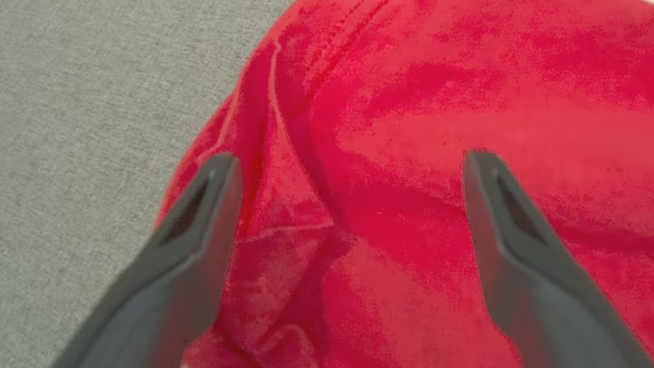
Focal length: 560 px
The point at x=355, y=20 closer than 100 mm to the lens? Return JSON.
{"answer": false}
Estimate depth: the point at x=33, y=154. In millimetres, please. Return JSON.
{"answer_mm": 248}
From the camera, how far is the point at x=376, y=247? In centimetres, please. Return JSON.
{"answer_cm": 17.6}
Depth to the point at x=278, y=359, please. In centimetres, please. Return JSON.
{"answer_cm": 16.9}
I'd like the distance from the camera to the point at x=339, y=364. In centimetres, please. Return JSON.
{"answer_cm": 16.6}
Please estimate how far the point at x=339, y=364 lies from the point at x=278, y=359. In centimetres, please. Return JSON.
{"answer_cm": 1.8}
